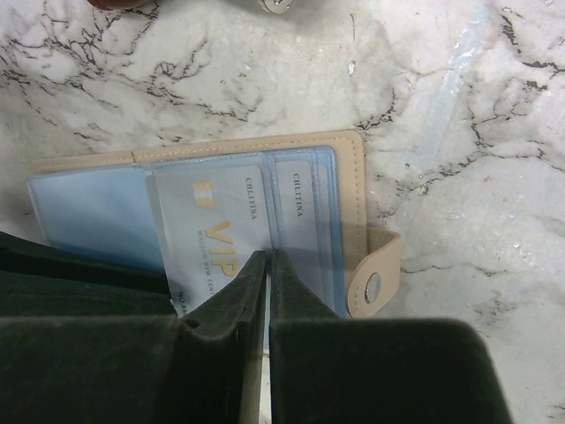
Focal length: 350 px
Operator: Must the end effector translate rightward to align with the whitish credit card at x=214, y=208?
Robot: No.
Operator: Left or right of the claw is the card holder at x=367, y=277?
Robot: Right.
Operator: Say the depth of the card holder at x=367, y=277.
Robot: 0.128 m.
